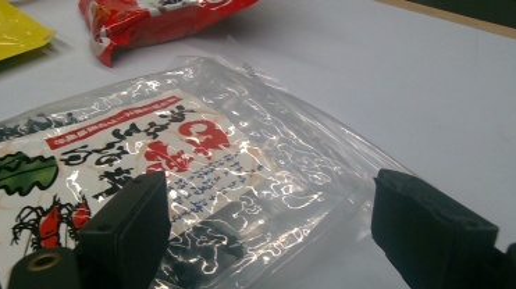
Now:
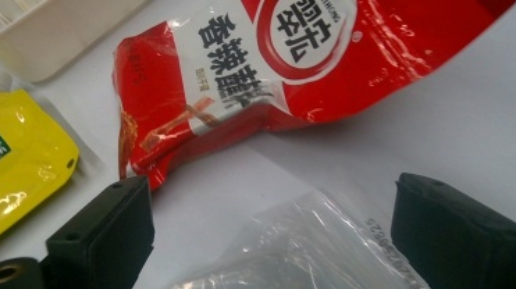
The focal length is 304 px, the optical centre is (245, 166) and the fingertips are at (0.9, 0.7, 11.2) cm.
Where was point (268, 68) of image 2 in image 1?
out of view
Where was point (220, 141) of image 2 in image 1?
[164, 31]
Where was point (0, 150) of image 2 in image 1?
out of view
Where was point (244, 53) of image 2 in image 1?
out of view
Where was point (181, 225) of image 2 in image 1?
[136, 73]
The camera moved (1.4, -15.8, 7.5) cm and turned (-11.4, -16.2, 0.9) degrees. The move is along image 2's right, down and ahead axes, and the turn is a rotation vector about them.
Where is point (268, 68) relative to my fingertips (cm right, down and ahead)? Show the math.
Same point in image 1: out of view, so can't triangulate
Depth by eye ≈ 17.6 cm
Right of the camera = (x - centre x) · depth / focal length = (268 - 245) · 17.6 / 304 = 1.3 cm
Down from the camera = (y - centre y) · depth / focal length = (68 - 166) · 17.6 / 304 = -5.7 cm
From the fingertips = (right, down, depth) - fingertips = (1.3, -5.7, 17.6) - (0.9, 0.7, 11.2) = (0.4, -6.4, 6.4) cm
Would closing now pinch that exact spot? no
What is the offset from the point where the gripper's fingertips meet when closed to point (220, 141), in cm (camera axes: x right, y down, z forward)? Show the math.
Same point in image 1: (164, 31)
Lens distortion: small
Corrected for the turn = (164, 31) rotated by (11.4, 16.2, -0.9) degrees = (245, -42)
Parallax in y = -42 - 141 = -183 px
Pixels from centre = -42 - 166 = -208 px
Depth = (focal length · move down - pixels from centre · move ahead) / parallax = (304 · (-15.8) - (-208) · 7.5) / (-183) = (-4803.2 - (-1560)) / (-183) = -3243.2 / (-183) = 17.7 cm
Right of the camera = (x - centre x) · depth / focal length = (220 - 245) · 17.7 / 304 = -1.5 cm
Down from the camera = (y - centre y) · depth / focal length = (141 - 166) · 17.7 / 304 = -1.5 cm
From the fingertips = (right, down, depth) - fingertips = (-1.5, -1.5, 17.7) - (0.9, 0.7, 11.2) = (-2.4, -2.2, 6.5) cm
Would closing now pinch that exact spot? no
